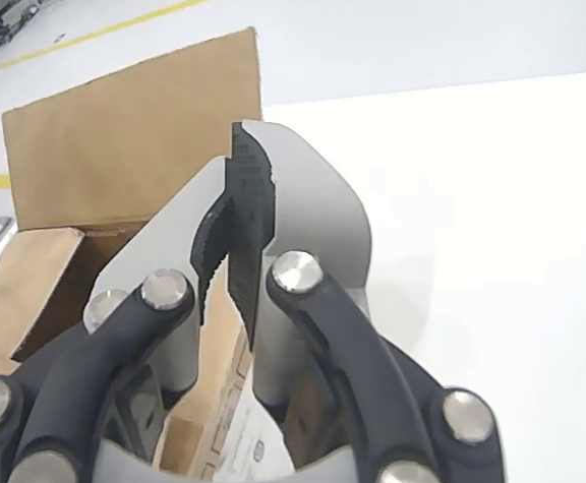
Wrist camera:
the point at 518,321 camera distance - 0.36 m
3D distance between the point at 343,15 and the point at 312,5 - 0.24 m
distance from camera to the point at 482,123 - 0.47 m
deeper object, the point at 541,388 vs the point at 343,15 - The point at 343,15
